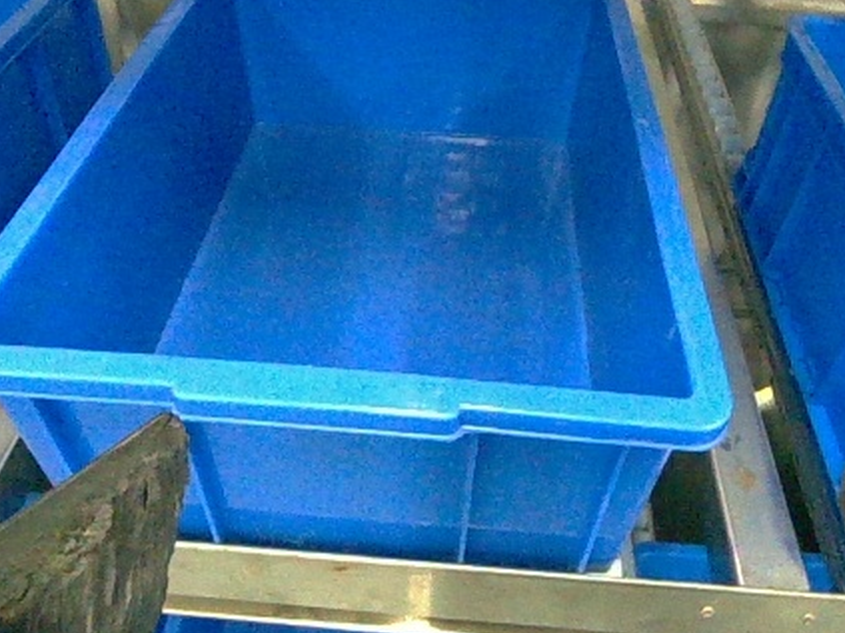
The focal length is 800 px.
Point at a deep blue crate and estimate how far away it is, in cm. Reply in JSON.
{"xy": [362, 226], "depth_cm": 68.2}
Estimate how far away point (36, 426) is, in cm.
36.6
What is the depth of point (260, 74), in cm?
75.3
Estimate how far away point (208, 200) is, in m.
0.662
